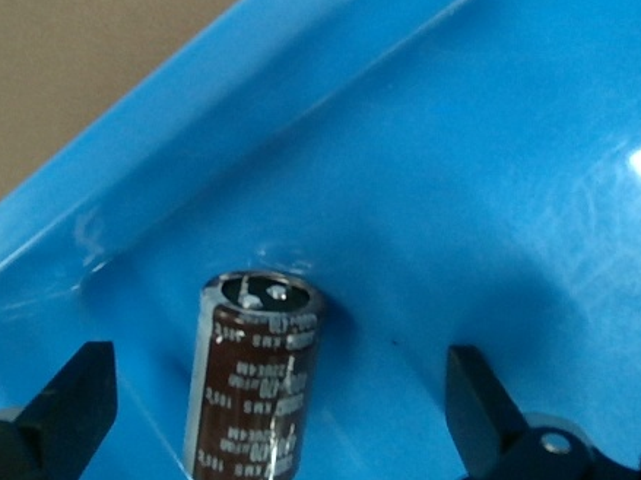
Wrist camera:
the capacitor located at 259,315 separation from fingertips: 4.8 centimeters
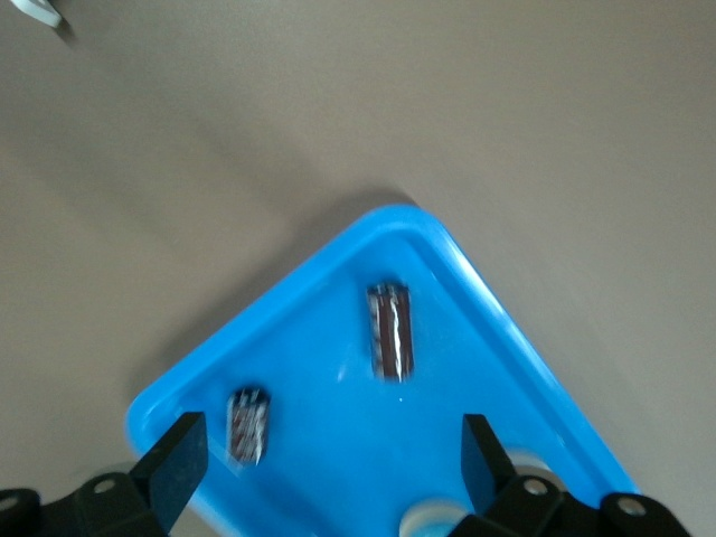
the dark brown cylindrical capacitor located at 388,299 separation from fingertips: 12.6 centimeters
